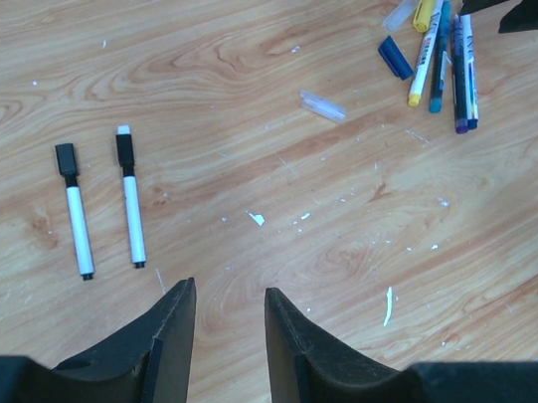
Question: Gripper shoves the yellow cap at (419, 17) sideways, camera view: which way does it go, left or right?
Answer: right

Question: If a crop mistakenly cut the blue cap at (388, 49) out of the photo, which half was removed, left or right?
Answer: right

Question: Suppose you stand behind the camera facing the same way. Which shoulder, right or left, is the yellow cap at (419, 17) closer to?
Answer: right

